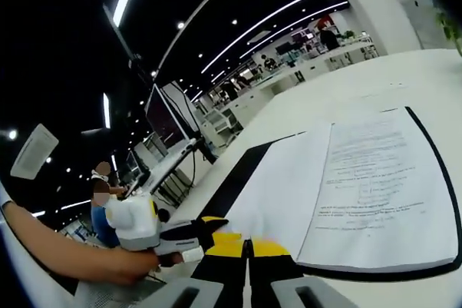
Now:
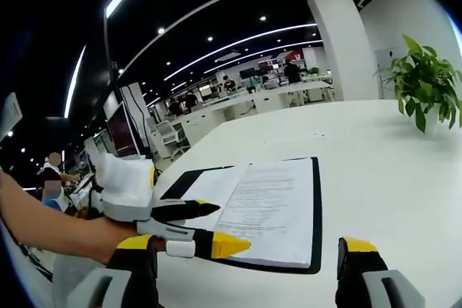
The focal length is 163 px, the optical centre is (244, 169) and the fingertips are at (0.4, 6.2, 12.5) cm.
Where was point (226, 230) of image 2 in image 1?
[336, 220]
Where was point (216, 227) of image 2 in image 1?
[318, 218]
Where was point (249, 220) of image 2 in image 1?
[367, 199]
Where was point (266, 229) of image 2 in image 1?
[399, 210]
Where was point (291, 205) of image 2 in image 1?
[416, 167]
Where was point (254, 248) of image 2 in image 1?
[391, 246]
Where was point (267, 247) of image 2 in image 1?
[409, 241]
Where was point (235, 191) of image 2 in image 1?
[329, 159]
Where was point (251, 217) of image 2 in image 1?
[368, 194]
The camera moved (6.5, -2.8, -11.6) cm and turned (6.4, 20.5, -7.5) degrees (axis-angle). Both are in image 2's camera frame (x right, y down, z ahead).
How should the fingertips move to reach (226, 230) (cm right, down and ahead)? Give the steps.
Same point in image 1: (336, 220)
Lens distortion: too large to triangulate
Depth by eye ≈ 28.6 cm
Right of the camera ≈ -3.3 cm
Down from the camera ≈ 11.1 cm
Offset = (right, down, depth) − fingertips = (-3.3, 11.1, 28.6) − (0.4, 6.2, 12.5) = (-3.7, 4.9, 16.1) cm
Between the fingers? no
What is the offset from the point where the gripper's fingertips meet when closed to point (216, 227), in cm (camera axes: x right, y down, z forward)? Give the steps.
Same point in image 1: (318, 218)
Lens distortion: too large to triangulate
Depth by eye ≈ 29.8 cm
Right of the camera ≈ -5.3 cm
Down from the camera ≈ 11.2 cm
Offset = (right, down, depth) − fingertips = (-5.3, 11.2, 29.8) − (0.4, 6.2, 12.5) = (-5.7, 5.0, 17.3) cm
Between the fingers? no
